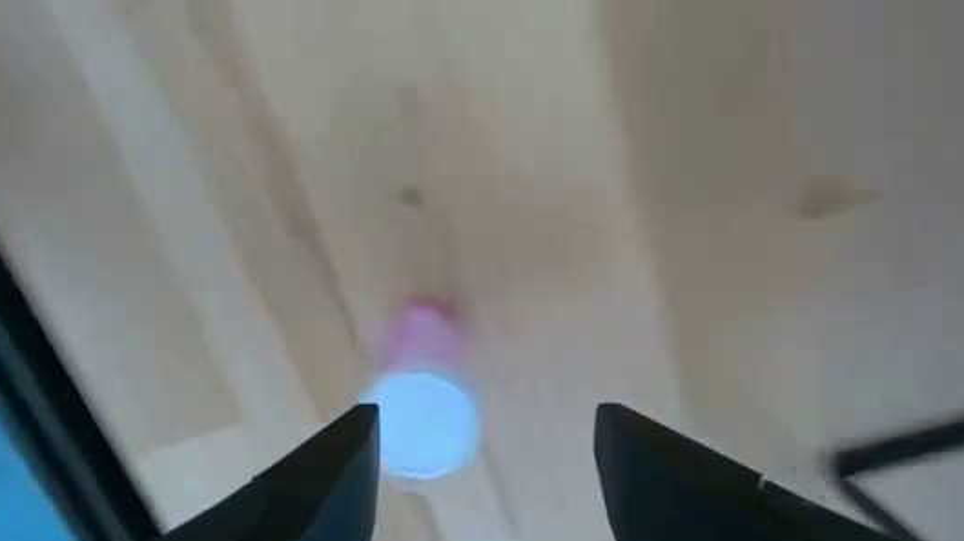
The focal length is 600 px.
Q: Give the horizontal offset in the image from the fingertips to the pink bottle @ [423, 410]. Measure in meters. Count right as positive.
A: -0.016
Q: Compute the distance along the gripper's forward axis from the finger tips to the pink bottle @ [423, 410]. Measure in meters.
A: 0.022
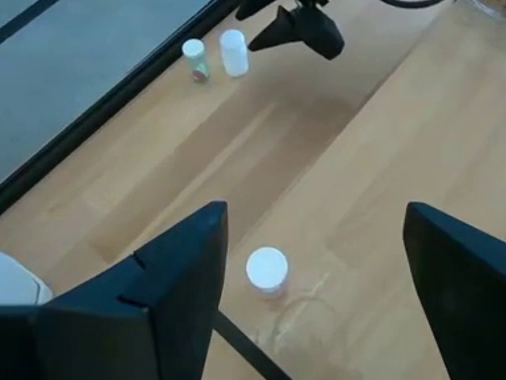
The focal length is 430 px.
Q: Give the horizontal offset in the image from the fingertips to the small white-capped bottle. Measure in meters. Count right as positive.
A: -0.016
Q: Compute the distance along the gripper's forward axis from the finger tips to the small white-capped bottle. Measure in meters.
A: 0.135
